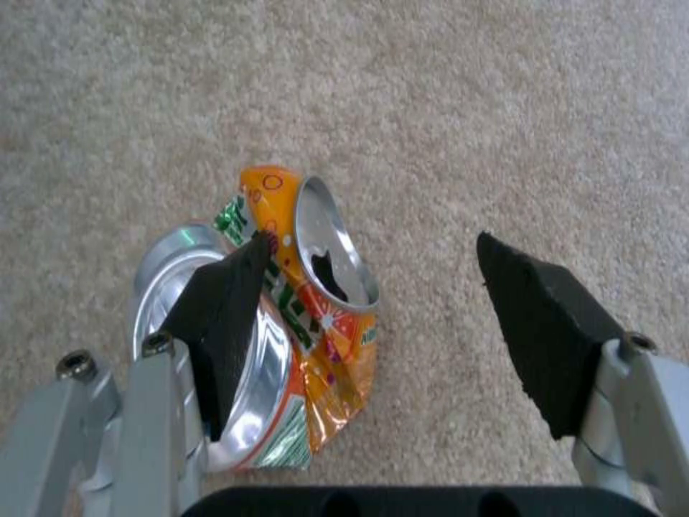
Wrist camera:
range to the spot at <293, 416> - 0.136 metres
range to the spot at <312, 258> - 0.149 metres
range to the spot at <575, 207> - 0.243 metres
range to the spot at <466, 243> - 0.209 metres
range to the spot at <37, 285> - 0.146 metres
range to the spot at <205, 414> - 0.089 metres
